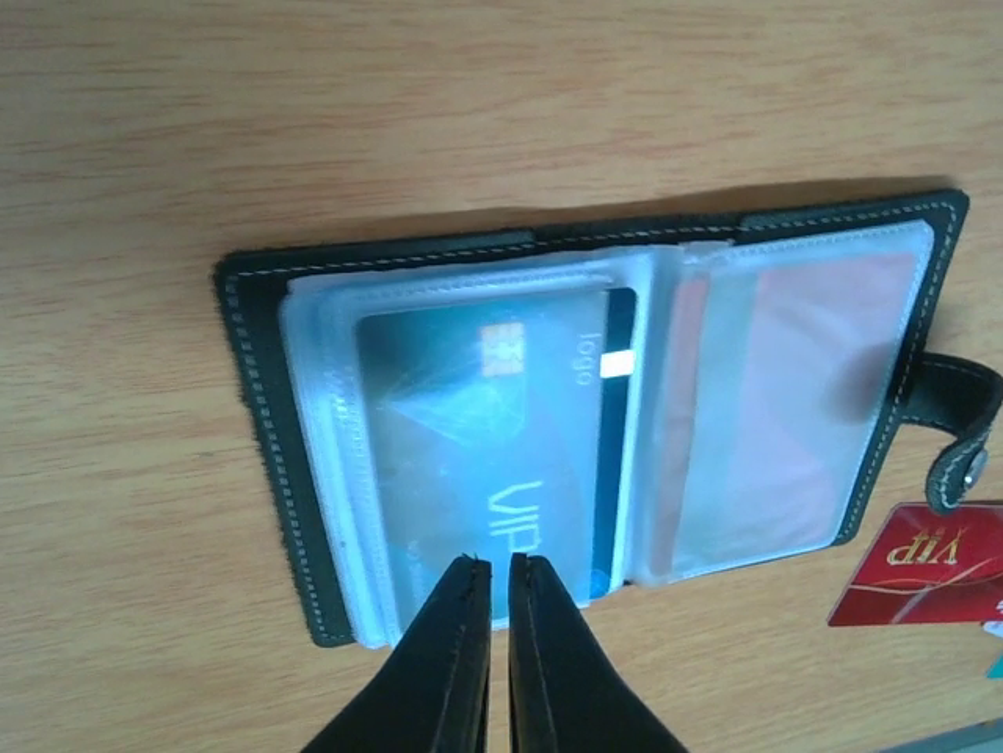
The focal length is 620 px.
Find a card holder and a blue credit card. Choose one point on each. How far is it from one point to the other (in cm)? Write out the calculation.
Card holder: at (680, 392), depth ~ 13.3 cm
Blue credit card: at (481, 392), depth ~ 12.0 cm
Gap across the image ~ 4.3 cm
Depth gap = 13.3 - 12.0 = 1.3 cm
Straight-line distance = sqrt(gap across the image**2 + depth gap**2) = sqrt(4.3**2 + 1.3**2) = 4.5 cm
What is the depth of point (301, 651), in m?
0.16
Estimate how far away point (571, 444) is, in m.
0.13
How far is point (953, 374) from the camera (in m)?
0.15
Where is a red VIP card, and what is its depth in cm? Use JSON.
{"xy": [931, 568], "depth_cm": 20.4}
